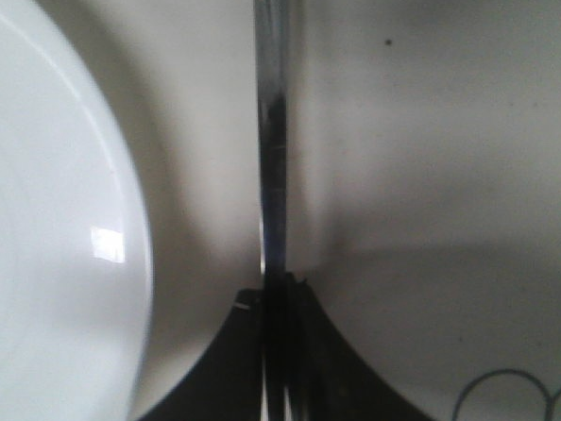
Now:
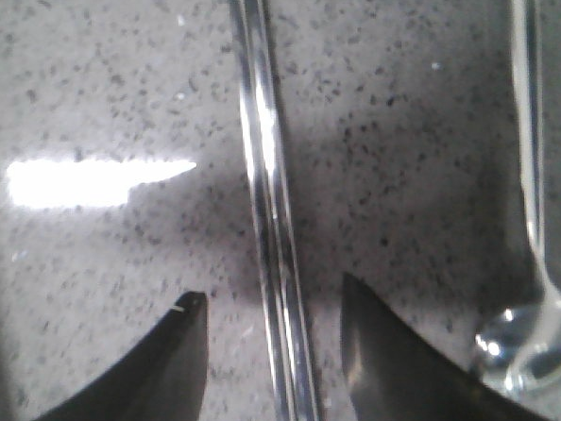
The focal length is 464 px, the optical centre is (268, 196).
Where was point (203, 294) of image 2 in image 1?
on the gripper
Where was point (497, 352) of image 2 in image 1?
out of view
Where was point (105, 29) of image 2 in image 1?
out of view
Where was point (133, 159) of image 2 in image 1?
out of view
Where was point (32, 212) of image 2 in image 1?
out of view
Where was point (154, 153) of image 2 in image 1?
out of view
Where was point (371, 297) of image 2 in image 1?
on the gripper
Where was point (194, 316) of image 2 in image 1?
on the gripper
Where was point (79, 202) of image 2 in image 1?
out of view
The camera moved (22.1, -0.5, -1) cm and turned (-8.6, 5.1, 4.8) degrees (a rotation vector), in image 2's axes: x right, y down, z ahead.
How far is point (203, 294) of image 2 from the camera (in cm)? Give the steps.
Same point in image 1: it moves with the camera, so can't triangulate
Depth ≈ 10.9 cm
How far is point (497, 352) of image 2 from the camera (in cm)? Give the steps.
Same point in image 1: out of view, so can't triangulate
Depth ≈ 15.1 cm
